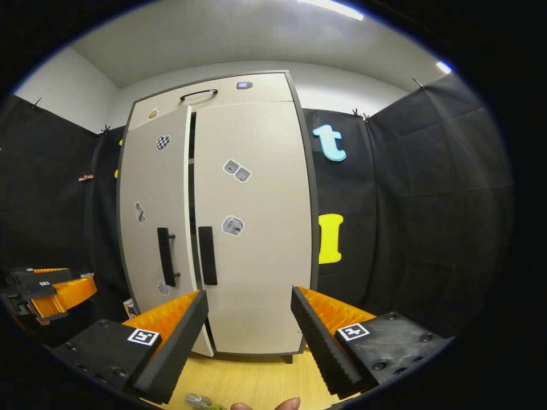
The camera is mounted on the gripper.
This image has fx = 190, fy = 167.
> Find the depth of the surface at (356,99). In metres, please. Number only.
1.330
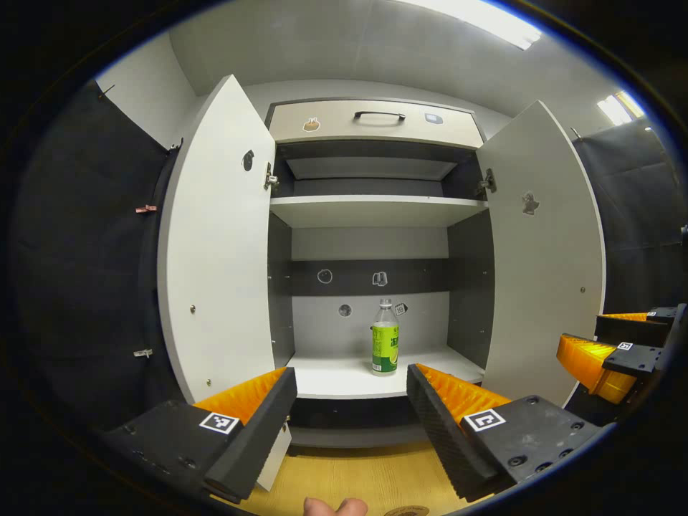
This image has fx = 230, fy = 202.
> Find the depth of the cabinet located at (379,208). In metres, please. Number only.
0.505
